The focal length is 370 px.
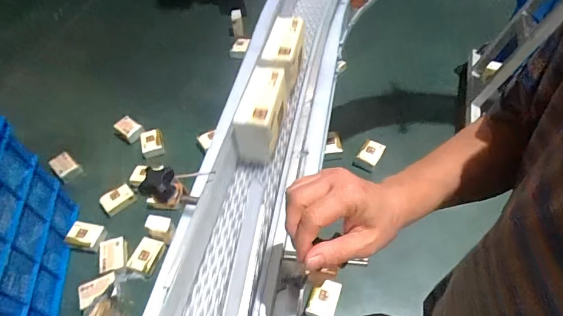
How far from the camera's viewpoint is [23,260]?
3.690ft

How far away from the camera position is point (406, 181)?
13.52 inches

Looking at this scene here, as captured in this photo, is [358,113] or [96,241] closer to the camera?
[96,241]

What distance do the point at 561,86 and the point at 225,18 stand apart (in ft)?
6.313

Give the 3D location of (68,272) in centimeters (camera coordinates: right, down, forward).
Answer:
(-74.3, 40.0, 129.3)

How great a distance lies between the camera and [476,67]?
1.807 metres

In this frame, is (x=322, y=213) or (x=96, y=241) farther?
(x=96, y=241)

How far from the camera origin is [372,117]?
196.2 cm

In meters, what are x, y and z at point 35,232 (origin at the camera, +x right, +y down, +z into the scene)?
(-0.792, 0.239, 1.191)

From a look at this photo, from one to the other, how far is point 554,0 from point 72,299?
1.923m

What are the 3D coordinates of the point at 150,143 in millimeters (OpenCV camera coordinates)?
(-557, -61, 1576)

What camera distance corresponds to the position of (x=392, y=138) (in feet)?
5.466

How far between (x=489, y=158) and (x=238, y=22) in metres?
1.929

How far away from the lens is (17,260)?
3.603ft

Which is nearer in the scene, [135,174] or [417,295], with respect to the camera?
[417,295]

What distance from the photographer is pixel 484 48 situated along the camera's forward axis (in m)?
1.744

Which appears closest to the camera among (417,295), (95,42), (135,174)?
(417,295)

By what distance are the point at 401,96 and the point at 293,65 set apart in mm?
1386

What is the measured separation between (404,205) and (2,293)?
1.191 metres

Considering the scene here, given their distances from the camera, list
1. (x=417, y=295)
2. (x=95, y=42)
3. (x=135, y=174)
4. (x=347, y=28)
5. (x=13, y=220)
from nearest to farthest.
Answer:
1. (x=347, y=28)
2. (x=13, y=220)
3. (x=417, y=295)
4. (x=135, y=174)
5. (x=95, y=42)

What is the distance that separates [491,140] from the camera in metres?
0.354

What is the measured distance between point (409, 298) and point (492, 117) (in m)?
1.124

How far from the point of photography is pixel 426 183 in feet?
1.124
